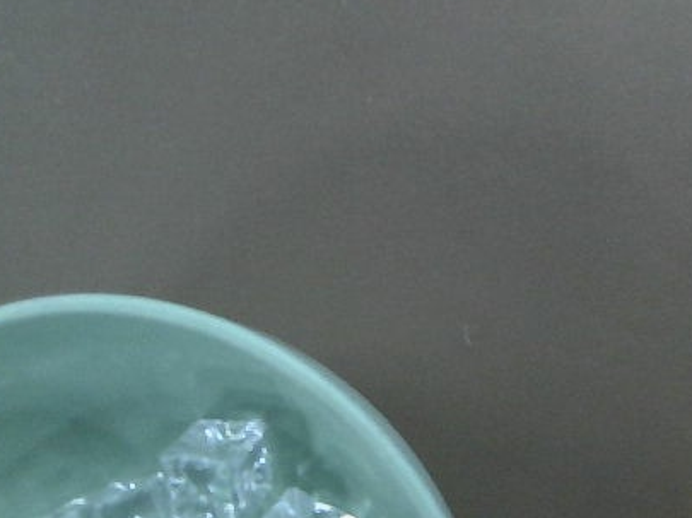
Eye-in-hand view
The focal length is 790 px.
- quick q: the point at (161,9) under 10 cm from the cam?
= no
